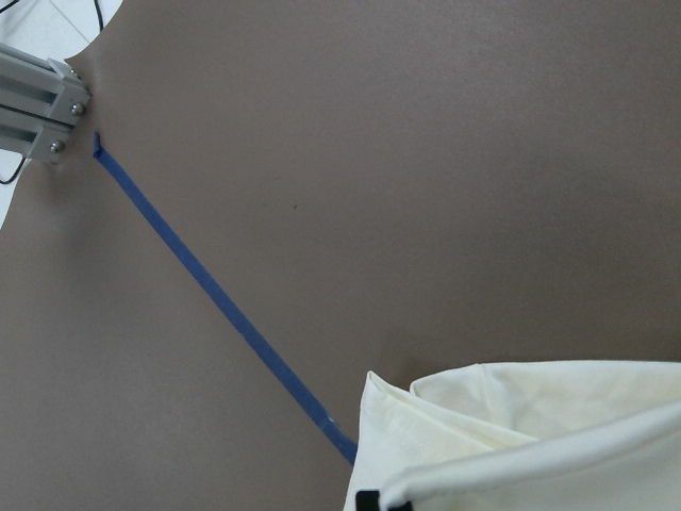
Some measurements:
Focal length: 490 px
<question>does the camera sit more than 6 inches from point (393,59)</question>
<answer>Yes</answer>
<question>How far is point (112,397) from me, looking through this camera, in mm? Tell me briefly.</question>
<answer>The camera sees point (112,397) at a depth of 340 millimeters.</answer>
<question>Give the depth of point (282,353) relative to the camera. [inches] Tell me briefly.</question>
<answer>The estimated depth of point (282,353) from the camera is 11.0 inches.</answer>
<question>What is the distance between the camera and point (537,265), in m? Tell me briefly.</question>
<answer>Seen from the camera, point (537,265) lies at a depth of 0.219 meters.</answer>
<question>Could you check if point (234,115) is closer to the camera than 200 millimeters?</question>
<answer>No</answer>
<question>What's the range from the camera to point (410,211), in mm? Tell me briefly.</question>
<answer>The distance between the lens and point (410,211) is 248 millimeters.</answer>
